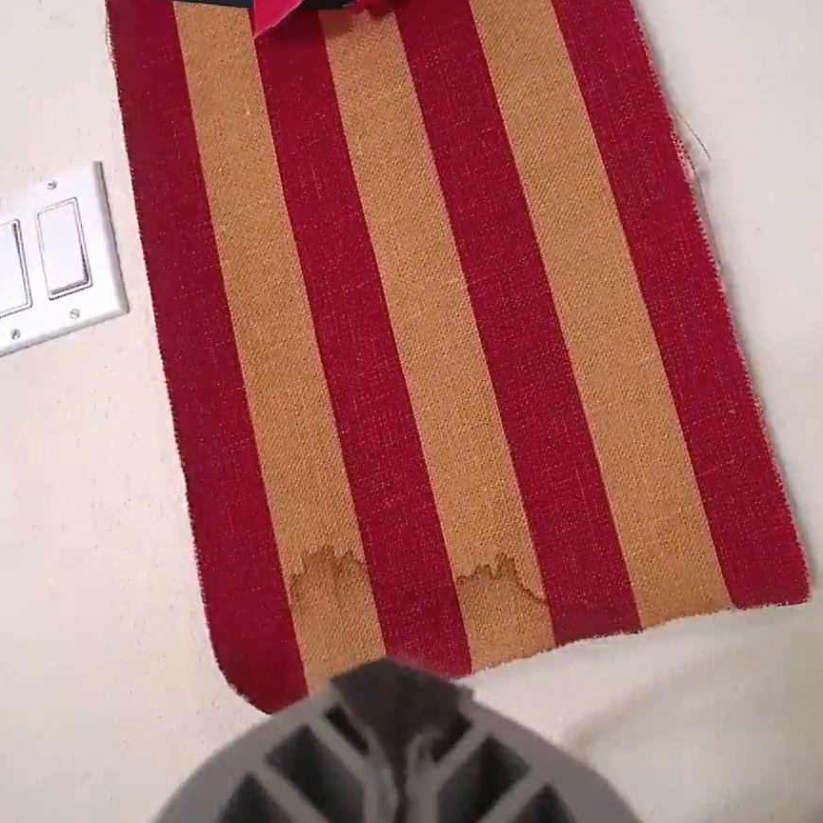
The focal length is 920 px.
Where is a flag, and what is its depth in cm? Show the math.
Pixel: (472, 425)
Opposite edges: (147, 270), (669, 111)
Size in pixels = sqrt((669 - 147)**2 + (270 - 111)**2) = 546 px
Actual size ~ 34.2 cm
Distance from the camera = focal length * actual size / size in pixels = 920 * 34.2 / 546 = 57.6 cm
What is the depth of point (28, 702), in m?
0.593
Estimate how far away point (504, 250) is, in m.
0.560
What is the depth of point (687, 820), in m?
0.506
